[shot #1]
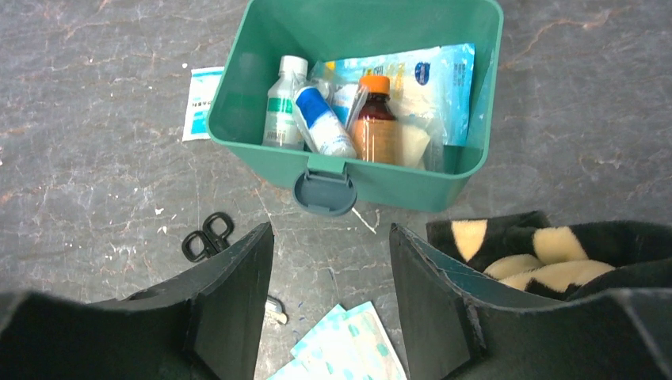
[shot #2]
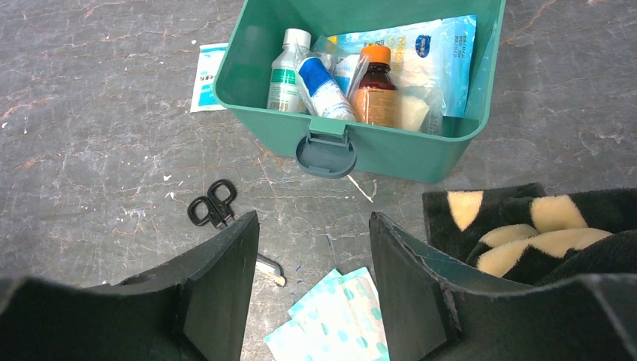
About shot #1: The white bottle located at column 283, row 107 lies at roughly thirty-four centimetres from the camera.
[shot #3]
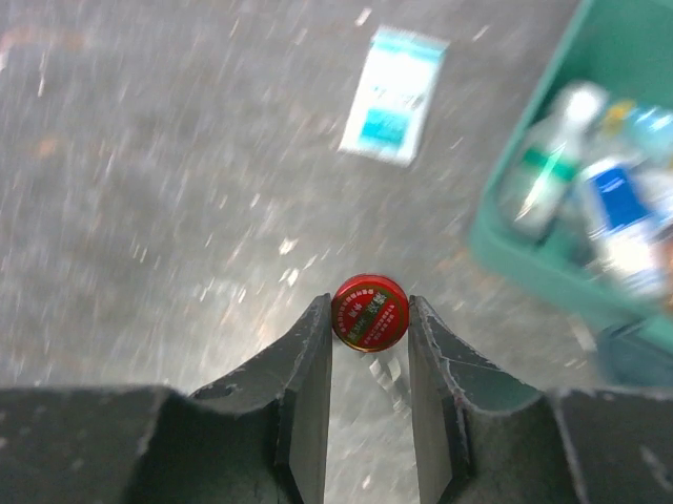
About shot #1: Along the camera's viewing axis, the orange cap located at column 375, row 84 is thirty centimetres out.
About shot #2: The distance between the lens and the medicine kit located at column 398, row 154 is twenty-seven centimetres.
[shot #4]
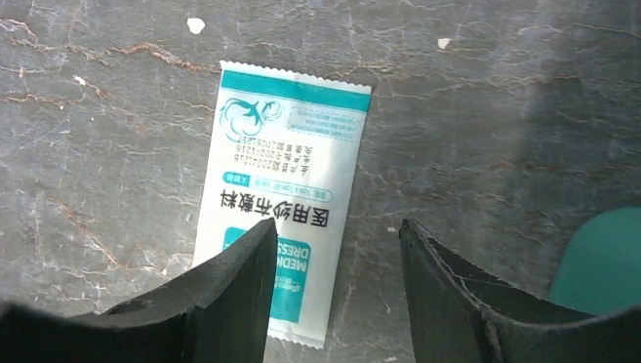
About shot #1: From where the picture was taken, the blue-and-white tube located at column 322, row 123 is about thirty centimetres away.
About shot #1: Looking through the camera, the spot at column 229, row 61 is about twenty-nine centimetres away.
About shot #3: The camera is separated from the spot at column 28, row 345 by thirty-nine centimetres.
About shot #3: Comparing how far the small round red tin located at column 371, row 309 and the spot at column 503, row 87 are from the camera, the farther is the spot at column 503, row 87.
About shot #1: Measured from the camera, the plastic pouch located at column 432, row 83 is thirty-three centimetres away.
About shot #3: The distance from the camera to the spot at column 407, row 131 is thirty-six centimetres.
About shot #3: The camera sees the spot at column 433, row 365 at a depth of nine centimetres.
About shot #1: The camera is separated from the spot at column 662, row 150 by thirty-three centimetres.
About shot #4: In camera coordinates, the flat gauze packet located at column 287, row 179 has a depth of seventeen centimetres.
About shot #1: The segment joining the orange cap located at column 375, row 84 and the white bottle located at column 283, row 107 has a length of ten centimetres.
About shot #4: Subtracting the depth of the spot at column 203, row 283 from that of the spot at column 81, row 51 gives nine centimetres.
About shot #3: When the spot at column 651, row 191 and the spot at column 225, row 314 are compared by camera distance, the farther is the spot at column 225, row 314.
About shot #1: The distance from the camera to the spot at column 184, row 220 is thirty-nine centimetres.
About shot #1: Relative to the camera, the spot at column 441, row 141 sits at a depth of thirty centimetres.
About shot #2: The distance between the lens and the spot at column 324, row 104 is twenty-eight centimetres.
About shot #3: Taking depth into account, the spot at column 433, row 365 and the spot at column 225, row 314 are thirty centimetres apart.
